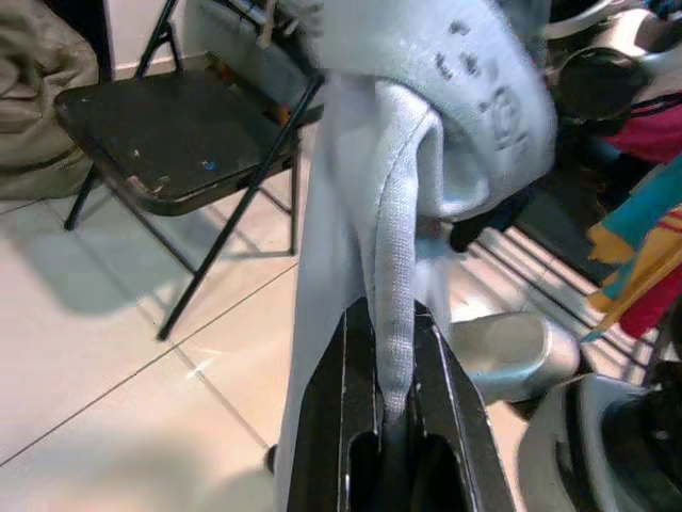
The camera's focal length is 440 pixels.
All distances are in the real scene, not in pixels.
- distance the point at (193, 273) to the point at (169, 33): 53.8 cm.
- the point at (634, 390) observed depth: 28.3 cm.
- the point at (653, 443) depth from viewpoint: 23.9 cm.
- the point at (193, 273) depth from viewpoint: 92.4 cm.
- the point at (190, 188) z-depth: 78.9 cm.
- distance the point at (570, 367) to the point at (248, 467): 70.0 cm.
